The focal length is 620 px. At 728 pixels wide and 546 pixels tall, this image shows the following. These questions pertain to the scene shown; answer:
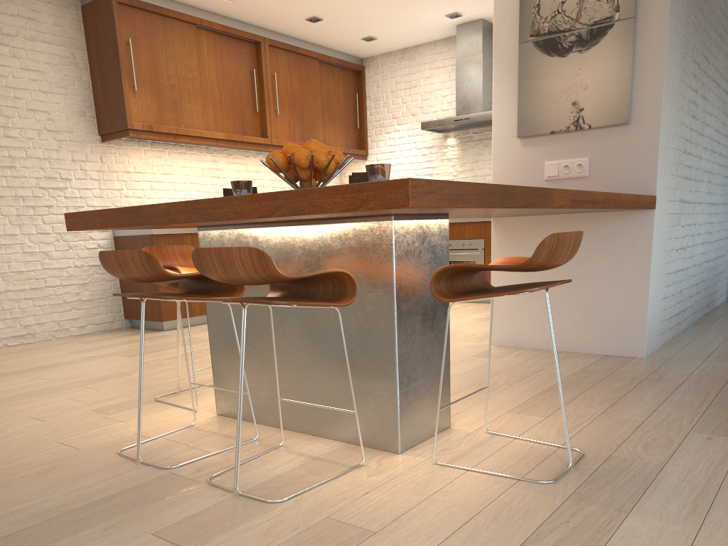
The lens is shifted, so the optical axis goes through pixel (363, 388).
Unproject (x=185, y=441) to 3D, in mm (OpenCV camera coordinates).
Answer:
(-723, 213, 2515)

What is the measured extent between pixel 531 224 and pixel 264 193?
98.8 inches

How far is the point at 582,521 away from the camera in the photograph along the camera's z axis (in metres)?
1.70

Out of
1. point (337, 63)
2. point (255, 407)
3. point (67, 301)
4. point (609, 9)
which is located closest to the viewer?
point (255, 407)

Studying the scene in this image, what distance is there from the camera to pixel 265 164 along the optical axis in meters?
2.38

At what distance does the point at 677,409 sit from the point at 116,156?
512 cm

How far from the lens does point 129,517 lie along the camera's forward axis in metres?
1.84

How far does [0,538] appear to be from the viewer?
174 cm

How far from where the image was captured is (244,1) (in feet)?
18.0

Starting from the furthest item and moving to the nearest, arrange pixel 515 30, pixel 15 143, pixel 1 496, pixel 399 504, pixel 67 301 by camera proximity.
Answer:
pixel 67 301, pixel 15 143, pixel 515 30, pixel 1 496, pixel 399 504

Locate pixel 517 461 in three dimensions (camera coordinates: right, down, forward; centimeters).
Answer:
(53, 25, 215)

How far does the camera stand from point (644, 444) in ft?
7.39

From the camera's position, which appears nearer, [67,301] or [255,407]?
[255,407]

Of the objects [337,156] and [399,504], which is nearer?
[399,504]

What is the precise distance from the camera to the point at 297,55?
663 centimetres

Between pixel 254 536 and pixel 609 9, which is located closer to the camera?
pixel 254 536

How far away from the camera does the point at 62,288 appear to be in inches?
210

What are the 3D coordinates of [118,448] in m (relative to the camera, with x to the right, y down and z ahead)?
(-0.98, 0.24, 2.46)

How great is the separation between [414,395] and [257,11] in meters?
5.06

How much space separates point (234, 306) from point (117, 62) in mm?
3663

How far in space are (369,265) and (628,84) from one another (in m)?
2.24

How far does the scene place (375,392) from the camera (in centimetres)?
227

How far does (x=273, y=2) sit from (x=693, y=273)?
427 cm
